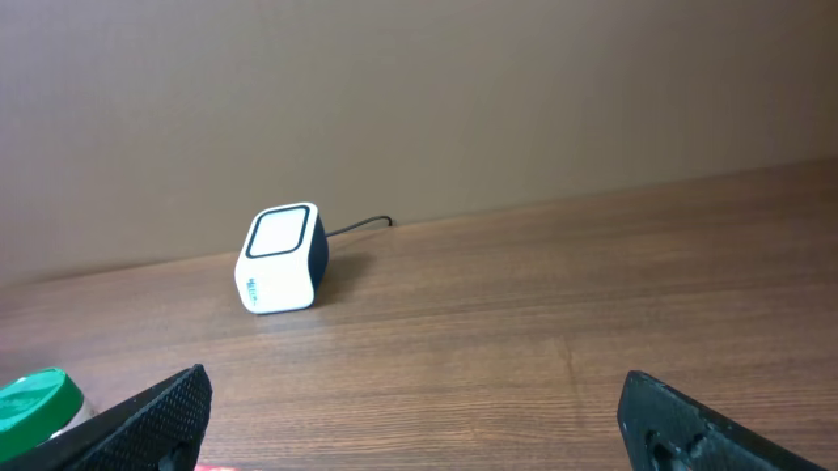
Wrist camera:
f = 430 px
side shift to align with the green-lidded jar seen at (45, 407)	25.4 cm to the left
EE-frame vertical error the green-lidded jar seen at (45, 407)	15.7 cm down
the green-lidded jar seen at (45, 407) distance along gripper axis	13.9 cm
